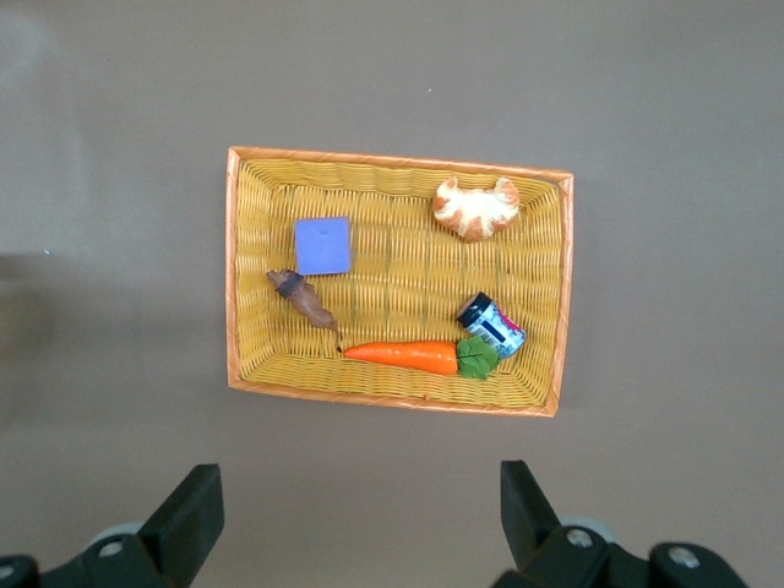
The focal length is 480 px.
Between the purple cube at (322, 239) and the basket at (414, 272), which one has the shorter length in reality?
purple cube
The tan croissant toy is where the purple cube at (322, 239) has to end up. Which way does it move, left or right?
right
